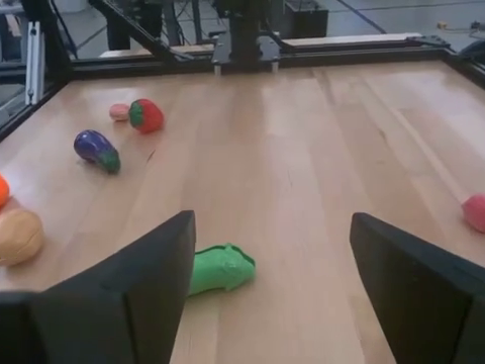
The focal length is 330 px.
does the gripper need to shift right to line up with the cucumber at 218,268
no
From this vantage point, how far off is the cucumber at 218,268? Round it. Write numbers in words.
nine inches
